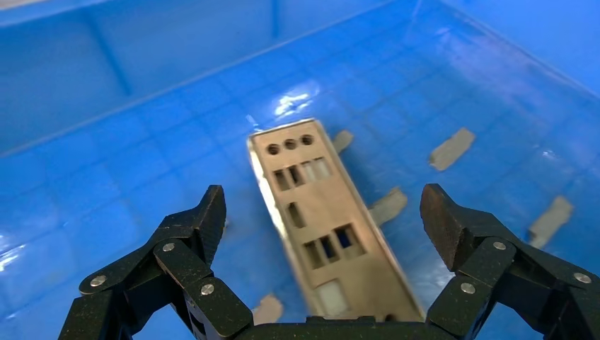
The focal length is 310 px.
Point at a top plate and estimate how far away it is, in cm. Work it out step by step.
Pixel: (318, 205)
Opposite edges: (287, 253), (368, 210)
Span in the image = sqrt((368 - 287)^2 + (253 - 210)^2) = 92 px
Real span: about 4.8 cm
Depth = focal length * real span / span in the image = 310 * 4.8 / 92 = 16.2 cm
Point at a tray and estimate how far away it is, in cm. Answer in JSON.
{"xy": [106, 106], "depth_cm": 20.1}
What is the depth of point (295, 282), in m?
0.156
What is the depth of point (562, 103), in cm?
24.0
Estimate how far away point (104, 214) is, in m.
0.168
